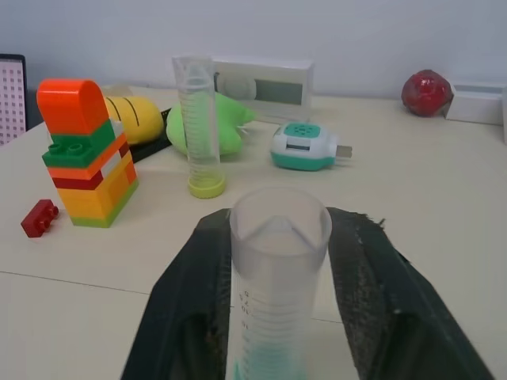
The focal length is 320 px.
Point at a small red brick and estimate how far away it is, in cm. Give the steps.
Location: (39, 218)
Endpoints: (27, 235), (53, 202)
Size in the image = sqrt((53 - 27)^2 + (235 - 202)^2) = 42 px
True size: about 3.4 cm
Distance = focal length * true size / size in the image = 320 * 3.4 / 42 = 25.9 cm
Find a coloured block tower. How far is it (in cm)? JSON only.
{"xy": [83, 151], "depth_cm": 23.6}
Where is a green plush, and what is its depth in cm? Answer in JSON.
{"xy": [226, 127], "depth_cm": 34.2}
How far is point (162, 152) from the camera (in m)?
0.38
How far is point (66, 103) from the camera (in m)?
0.22
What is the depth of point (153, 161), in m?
0.36
